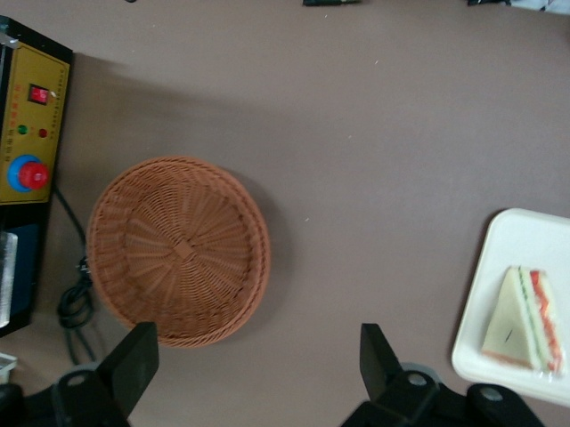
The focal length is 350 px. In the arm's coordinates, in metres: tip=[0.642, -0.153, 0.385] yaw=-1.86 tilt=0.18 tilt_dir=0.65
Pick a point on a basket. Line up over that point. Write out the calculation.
Basket: at (178, 250)
Where the gripper would land: (313, 235)
Gap right in the picture ≈ -0.217 m
Gap up in the picture ≈ -0.023 m
Picture right, in the arm's axes = (cos(yaw), sin(yaw)) = (cos(-1.86), sin(-1.86)) = (-0.285, -0.958)
Picture up, in the arm's axes = (-sin(yaw), cos(yaw)) = (0.958, -0.285)
Move = gap right × picture right + gap up × picture up = -0.217 × (-0.285, -0.958) + (-0.023) × (0.958, -0.285) = (0.040, 0.214) m
New position = tip + move = (0.642, -0.153) + (0.040, 0.214) = (0.682, 0.061) m
Distance to move = √(0.040² + 0.214²) = 0.218 m
Already lined up (within 0.02 m)? 0.218 ≥ 0.02, so no
